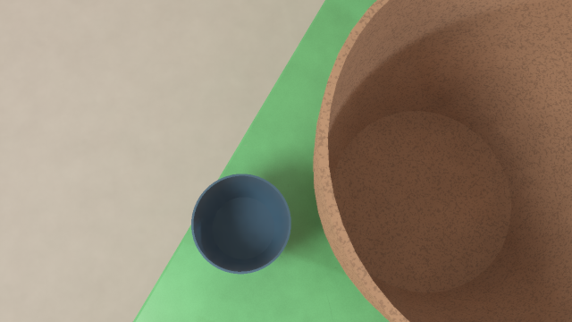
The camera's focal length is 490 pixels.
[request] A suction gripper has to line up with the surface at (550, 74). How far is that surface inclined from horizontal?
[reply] 81°
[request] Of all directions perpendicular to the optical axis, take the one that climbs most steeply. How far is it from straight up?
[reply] 78°
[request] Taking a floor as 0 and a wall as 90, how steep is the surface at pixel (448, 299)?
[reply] 75°
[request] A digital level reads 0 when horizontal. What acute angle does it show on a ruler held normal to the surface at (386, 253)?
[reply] 90°
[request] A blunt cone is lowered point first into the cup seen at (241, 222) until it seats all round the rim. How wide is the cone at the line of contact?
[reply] 6.5 cm
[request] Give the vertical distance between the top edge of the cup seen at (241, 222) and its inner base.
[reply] 4.8 cm
